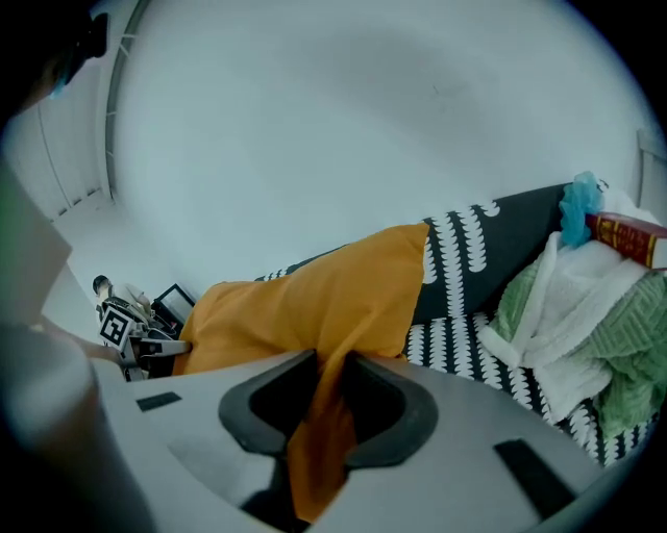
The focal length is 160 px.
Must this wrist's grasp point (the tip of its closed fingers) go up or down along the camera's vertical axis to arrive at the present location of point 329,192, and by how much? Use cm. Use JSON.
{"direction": "up", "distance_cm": 27.4}

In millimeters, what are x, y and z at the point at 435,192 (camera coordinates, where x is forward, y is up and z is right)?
(336, 195, 256)

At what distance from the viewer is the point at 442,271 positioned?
35.5cm

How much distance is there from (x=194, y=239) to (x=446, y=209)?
1.23 metres

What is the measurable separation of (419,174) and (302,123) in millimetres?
325

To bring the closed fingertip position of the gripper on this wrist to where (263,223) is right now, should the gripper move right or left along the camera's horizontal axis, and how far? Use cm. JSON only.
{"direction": "left", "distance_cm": 26.2}

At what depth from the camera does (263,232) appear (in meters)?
0.59

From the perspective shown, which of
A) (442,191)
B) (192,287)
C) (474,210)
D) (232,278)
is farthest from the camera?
(192,287)

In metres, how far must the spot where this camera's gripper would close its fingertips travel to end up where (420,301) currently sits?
0.39

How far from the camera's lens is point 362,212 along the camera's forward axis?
1.429ft

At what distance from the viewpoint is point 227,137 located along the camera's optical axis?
37.6 cm

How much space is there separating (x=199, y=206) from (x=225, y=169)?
304 millimetres

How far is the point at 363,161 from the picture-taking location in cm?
35.0

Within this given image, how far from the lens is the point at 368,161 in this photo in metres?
0.35

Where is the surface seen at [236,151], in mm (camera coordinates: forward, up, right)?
(404, 392, -324)

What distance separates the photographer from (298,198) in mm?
462

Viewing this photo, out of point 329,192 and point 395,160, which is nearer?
point 395,160

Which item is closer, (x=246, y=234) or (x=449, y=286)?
(x=449, y=286)

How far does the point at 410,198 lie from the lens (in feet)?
1.21

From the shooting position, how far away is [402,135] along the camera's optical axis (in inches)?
11.19

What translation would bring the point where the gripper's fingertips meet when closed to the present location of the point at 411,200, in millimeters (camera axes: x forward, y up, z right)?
(264, 233, 209)

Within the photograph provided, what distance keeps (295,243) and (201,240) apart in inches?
26.10

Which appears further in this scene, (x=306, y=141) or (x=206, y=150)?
(x=206, y=150)

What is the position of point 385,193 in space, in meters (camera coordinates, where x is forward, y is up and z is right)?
(0.382, 0.200, 0.135)

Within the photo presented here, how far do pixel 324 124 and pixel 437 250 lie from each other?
0.42 meters

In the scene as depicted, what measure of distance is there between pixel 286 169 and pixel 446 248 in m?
0.49

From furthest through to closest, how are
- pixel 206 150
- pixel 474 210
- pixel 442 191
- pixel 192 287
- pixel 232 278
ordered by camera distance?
1. pixel 192 287
2. pixel 232 278
3. pixel 206 150
4. pixel 442 191
5. pixel 474 210
